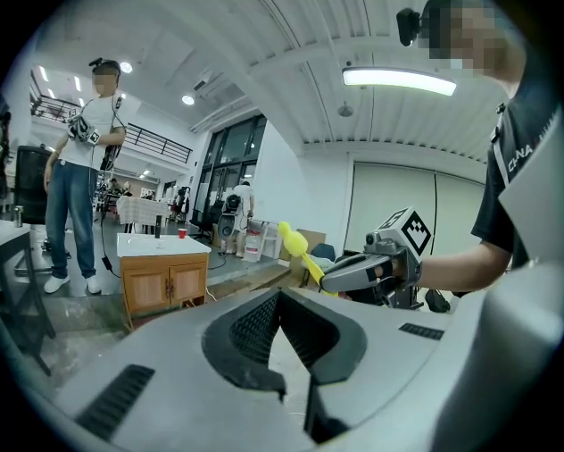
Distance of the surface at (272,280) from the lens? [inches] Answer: 78.7in.
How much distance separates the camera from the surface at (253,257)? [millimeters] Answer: 2361mm.
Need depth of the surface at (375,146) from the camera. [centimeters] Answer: 210.1cm.
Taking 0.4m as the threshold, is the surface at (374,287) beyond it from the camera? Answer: No.
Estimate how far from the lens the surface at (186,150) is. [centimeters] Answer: 512.7cm.
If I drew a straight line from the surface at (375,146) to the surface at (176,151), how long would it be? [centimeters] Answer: 742.3cm.
